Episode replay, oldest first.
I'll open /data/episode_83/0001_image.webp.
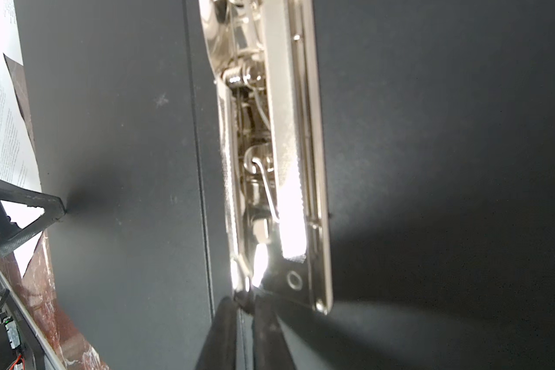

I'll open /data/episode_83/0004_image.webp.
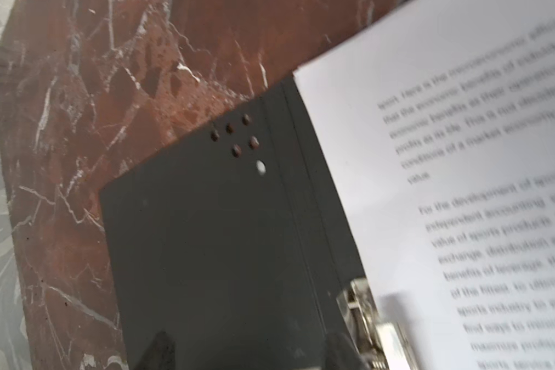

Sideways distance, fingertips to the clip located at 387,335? Right by 65 millimetres.
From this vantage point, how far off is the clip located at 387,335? 165 millimetres.
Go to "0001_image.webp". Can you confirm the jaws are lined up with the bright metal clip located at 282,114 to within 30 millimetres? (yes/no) No.
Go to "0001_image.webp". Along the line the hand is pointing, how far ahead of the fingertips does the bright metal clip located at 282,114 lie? 11 millimetres.
